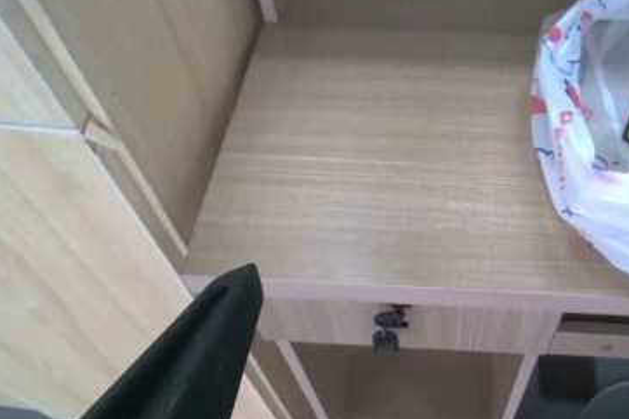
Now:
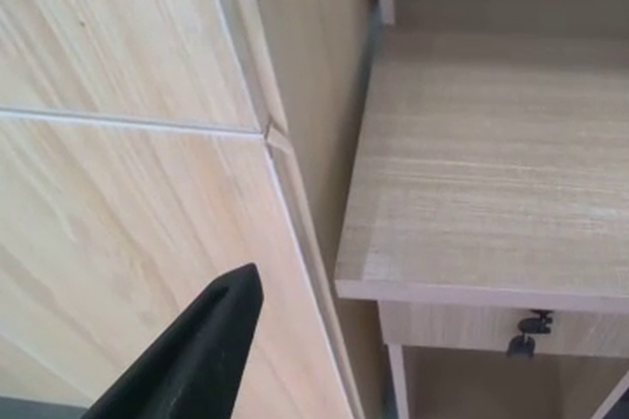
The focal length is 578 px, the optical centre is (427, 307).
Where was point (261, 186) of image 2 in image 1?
[96, 182]
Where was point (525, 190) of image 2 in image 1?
[383, 184]
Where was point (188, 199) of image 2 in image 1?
[32, 195]
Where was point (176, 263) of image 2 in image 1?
[46, 260]
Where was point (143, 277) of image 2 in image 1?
[19, 275]
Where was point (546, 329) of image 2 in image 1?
[403, 323]
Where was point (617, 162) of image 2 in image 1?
[480, 156]
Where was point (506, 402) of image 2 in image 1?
[437, 399]
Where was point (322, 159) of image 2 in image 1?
[178, 155]
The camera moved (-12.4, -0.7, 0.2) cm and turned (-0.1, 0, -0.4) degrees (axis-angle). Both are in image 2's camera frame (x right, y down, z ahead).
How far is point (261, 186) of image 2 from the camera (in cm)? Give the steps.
Match in image 1: (96, 182)
Lens distortion: small
Without the rotation = (96, 182) rotated by (0.1, 0, 0.4) degrees = (97, 179)
Shift in x = 97 - 261 = -164 px
Pixels from centre = 97 - 427 = -330 px
Depth = (focal length × move right - pixels from centre × move ahead) / shift = (578 × (-12.4) - (-330) × 0.2) / (-164) = (-7167.2 - (-66)) / (-164) = -7101.2 / (-164) = 43.3 cm
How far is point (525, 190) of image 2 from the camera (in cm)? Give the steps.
Match in image 1: (383, 184)
Lens distortion: small
Without the rotation = (383, 184) rotated by (0.1, 0, 0.4) degrees = (384, 183)
Shift in x = 384 - 525 = -141 px
Pixels from centre = 384 - 427 = -43 px
Depth = (focal length × move right - pixels from centre × move ahead) / shift = (578 × (-12.4) - (-43) × 0.2) / (-141) = (-7167.2 - (-8.6)) / (-141) = -7158.6 / (-141) = 50.8 cm
